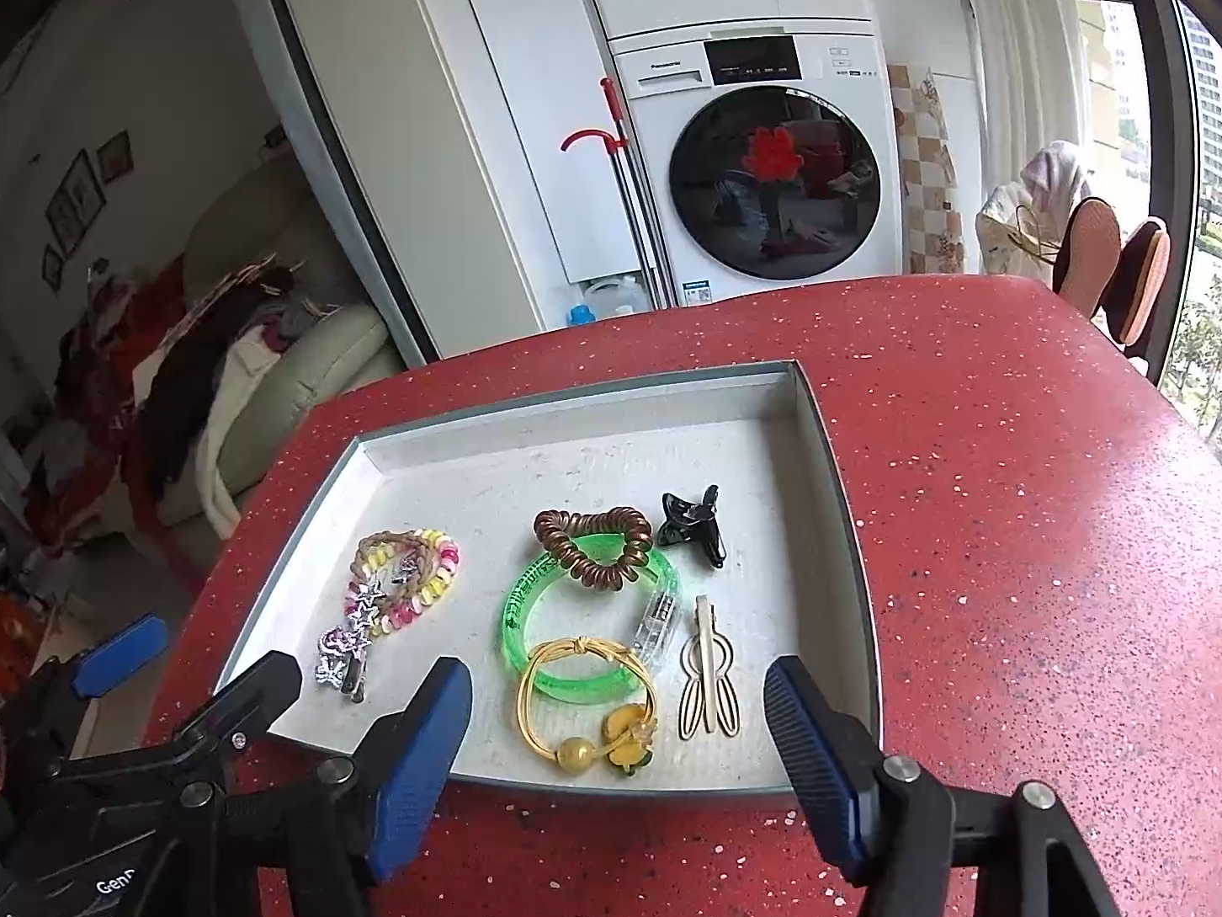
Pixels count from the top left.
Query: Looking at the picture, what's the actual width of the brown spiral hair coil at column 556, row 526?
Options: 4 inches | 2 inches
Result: 2 inches
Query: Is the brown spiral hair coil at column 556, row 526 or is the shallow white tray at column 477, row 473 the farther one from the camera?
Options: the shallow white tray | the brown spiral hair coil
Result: the shallow white tray
